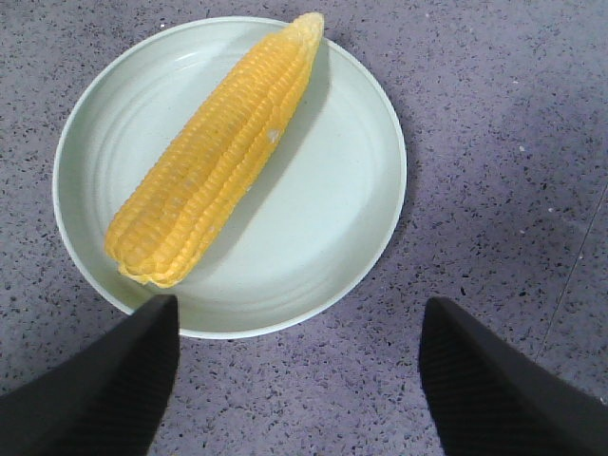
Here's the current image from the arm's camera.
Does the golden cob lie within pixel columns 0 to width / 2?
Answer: Yes.
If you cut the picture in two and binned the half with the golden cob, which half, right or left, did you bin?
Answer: Left.
